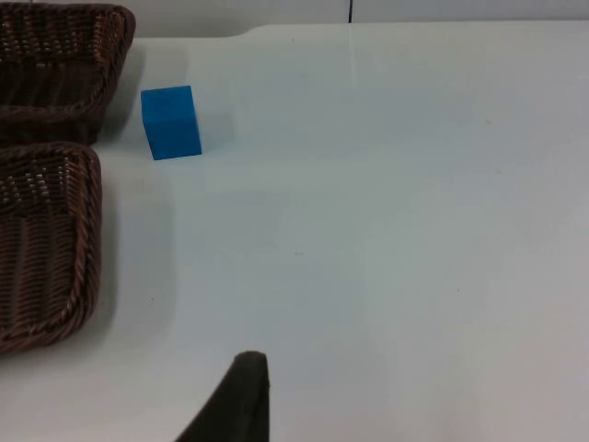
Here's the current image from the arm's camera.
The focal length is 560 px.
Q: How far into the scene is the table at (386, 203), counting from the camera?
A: roughly 52.1 cm
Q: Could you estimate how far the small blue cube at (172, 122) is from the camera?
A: roughly 53.0 cm
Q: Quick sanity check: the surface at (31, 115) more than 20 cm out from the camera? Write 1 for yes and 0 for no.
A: 1
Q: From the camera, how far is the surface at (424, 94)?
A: roughly 62.7 cm
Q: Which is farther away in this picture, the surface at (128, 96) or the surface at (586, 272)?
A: the surface at (128, 96)
